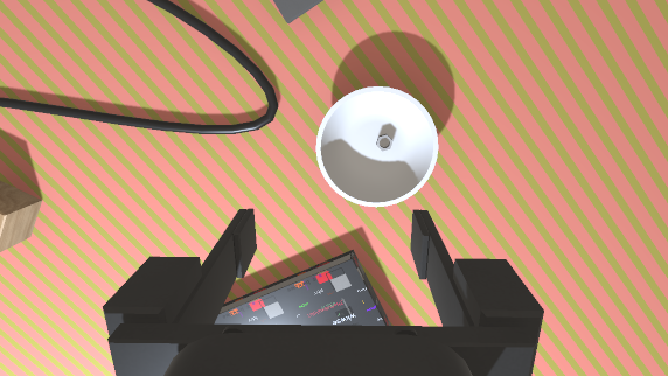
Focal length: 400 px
What distance separates the cube at x=0, y=216 from the camera?
[A] 106cm
[B] 53cm
[C] 27cm
=> C
Does the gap between the lens and the bowl at x=361, y=154 exceed 10cm?
[A] No
[B] Yes
=> B
Give an estimate of the distance between the nut at x=385, y=147 and the cube at x=0, y=216.
[A] 25cm
[B] 3cm
[C] 6cm
[D] 13cm
=> A
depth of point x=54, y=118
[A] 97cm
[B] 28cm
[C] 180cm
[D] 52cm
=> B
Are the camera and point x=435, y=131 separated by more than 50cm?
[A] Yes
[B] No
=> B
How far from the camera would you say point x=101, y=28 is?
[A] 18cm
[B] 26cm
=> B
